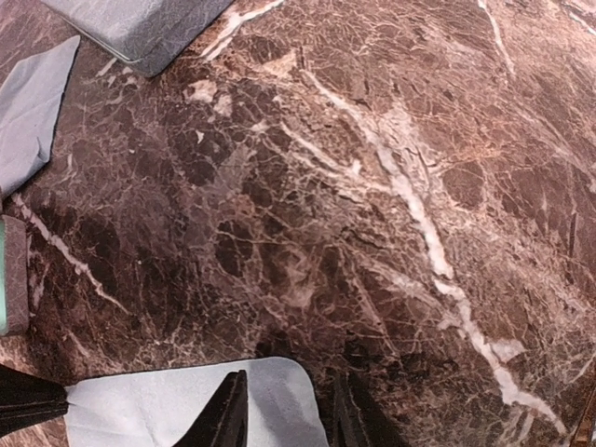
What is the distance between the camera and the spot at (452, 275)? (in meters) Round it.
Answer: 0.09 m
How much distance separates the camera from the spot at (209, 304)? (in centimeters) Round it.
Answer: 11 cm
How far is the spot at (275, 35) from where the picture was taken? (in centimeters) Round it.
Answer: 12 cm
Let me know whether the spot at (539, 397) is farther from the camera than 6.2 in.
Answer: no
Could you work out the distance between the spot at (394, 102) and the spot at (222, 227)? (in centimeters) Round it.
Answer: 8 cm
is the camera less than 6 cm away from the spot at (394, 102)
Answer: no
